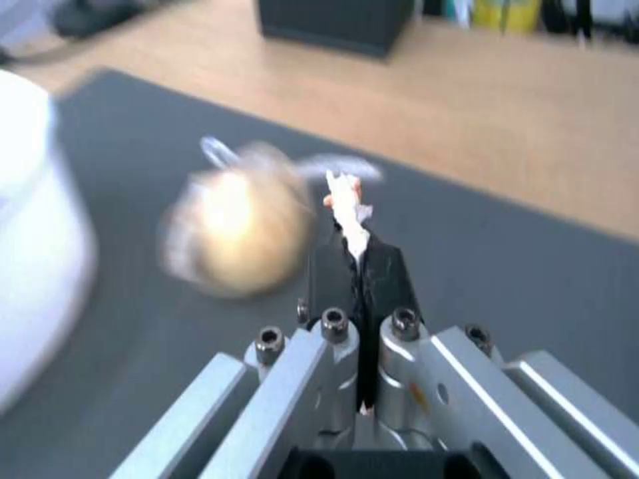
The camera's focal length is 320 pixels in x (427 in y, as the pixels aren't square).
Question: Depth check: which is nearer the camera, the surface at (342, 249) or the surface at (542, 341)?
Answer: surface at (342, 249)

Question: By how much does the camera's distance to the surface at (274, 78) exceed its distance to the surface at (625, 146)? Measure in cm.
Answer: 10.7

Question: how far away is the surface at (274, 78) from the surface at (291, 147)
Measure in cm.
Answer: 11.2

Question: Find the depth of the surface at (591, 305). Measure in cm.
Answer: 20.9

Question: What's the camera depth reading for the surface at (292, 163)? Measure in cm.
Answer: 30.3

